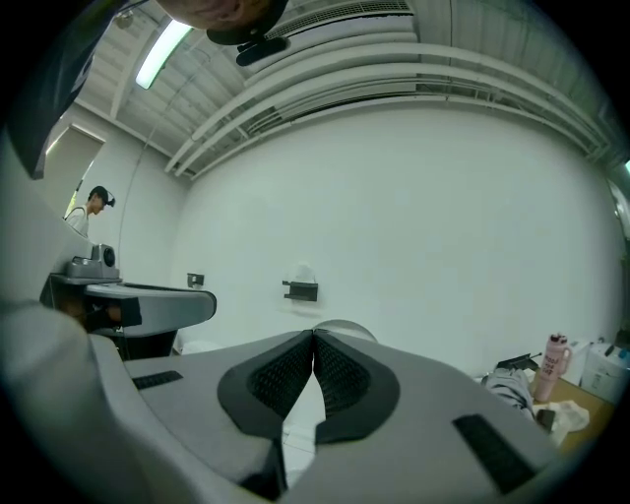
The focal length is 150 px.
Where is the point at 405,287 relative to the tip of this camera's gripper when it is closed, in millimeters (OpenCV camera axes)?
(439, 119, 534)

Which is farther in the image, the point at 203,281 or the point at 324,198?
the point at 203,281

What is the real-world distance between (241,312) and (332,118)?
1.832m

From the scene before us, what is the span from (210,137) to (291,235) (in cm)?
174.4

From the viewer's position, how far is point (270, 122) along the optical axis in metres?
1.262

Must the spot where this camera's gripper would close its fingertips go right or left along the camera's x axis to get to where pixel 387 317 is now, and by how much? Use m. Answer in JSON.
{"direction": "right", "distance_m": 0.352}

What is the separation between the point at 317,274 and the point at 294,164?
90.5 centimetres

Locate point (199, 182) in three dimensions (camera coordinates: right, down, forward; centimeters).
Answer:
(-184.0, -110.9, 188.1)

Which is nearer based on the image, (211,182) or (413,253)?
(413,253)

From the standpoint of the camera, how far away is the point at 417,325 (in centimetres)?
57.4

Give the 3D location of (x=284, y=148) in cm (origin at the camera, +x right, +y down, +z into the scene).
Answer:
(-28.5, -98.4, 122.0)

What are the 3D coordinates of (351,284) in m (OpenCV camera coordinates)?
(0.189, 0.168, 0.740)

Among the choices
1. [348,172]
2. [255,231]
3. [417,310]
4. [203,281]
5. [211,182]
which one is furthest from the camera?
[211,182]

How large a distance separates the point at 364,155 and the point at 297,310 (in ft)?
3.631

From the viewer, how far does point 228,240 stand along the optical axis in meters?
1.187

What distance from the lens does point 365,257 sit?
74.7 cm

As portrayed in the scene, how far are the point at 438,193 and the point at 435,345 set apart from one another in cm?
79.7

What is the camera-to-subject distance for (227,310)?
39.84 inches

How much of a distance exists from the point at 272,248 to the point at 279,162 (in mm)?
800

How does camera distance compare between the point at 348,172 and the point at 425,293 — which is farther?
the point at 348,172

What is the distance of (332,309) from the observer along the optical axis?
74.4cm

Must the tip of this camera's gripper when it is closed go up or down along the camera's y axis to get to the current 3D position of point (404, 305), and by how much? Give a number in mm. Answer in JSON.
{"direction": "down", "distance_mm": 201}

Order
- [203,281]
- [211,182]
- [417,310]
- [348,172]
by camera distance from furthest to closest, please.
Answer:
[211,182]
[203,281]
[348,172]
[417,310]

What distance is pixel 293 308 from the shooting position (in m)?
0.822

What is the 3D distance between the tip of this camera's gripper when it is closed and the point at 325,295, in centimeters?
69.6

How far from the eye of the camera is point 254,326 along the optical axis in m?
0.889

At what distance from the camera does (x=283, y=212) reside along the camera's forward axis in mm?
1023
